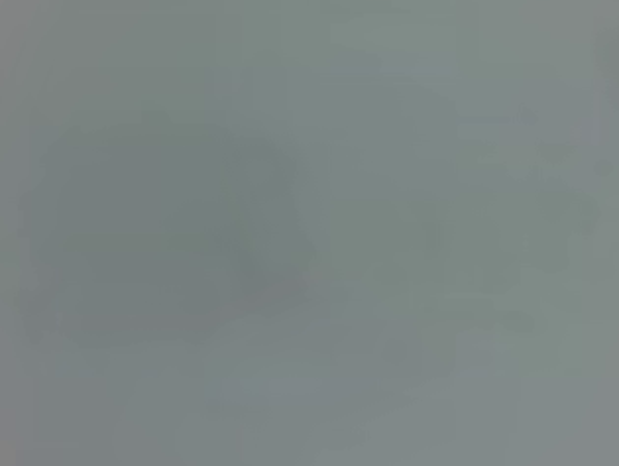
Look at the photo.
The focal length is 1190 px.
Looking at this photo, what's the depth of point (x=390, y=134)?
47.0 centimeters
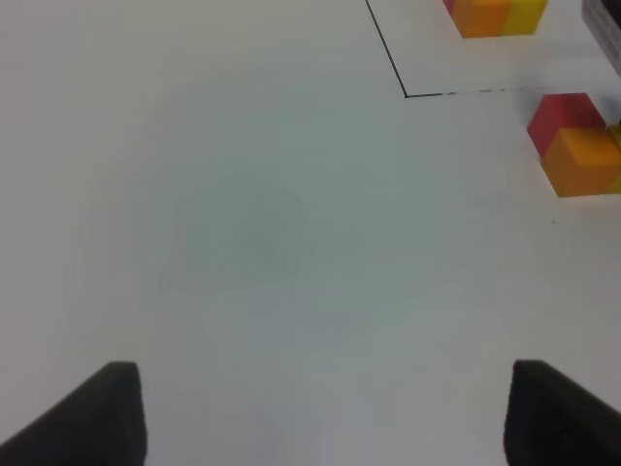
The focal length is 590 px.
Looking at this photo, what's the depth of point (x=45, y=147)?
47.7 centimeters
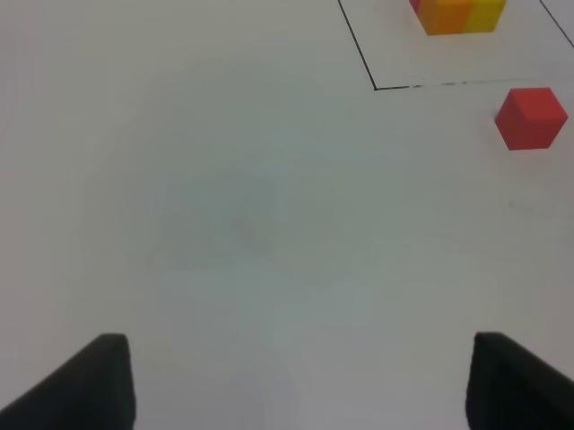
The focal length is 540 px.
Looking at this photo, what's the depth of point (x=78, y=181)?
45.0 centimeters
